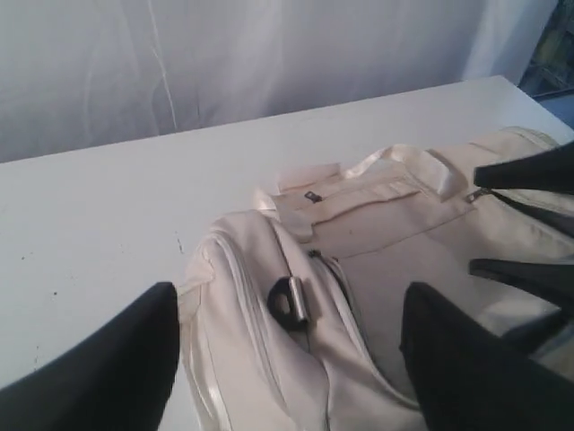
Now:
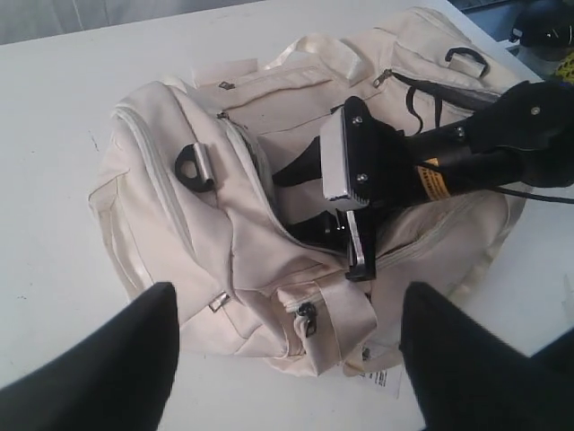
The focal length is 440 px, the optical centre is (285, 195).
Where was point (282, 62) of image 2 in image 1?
[366, 168]
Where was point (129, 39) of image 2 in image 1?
[218, 140]
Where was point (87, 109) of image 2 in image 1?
[175, 211]
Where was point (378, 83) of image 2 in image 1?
[473, 198]
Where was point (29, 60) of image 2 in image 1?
[127, 160]
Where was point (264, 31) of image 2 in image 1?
[347, 134]
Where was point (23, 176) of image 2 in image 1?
[111, 279]
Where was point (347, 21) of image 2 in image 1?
[432, 125]
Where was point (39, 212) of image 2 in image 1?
hidden
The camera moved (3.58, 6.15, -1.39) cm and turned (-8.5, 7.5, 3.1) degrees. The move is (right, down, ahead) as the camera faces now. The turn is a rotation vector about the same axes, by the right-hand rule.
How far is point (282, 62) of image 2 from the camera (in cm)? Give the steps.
In image 1: (366, 168)
Lens distortion: small
With the camera's turn undone = (366, 168) rotated by (8.5, -7.5, -3.1) degrees = (305, 99)
Shift in y = 99 − 62 = 37 px
Pixels from centre = 99 − 195 = -96 px
Depth = (focal length × move down − pixels from centre × move ahead) ÷ shift = (440 × 6.15 − (-96) × (-1.39)) ÷ 37 = (2706 − 133.44) ÷ 37 = 2572.56 ÷ 37 = 69.5 cm
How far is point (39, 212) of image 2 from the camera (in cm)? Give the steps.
In image 1: hidden, so can't triangulate
Depth by eye ≈ 52.5 cm
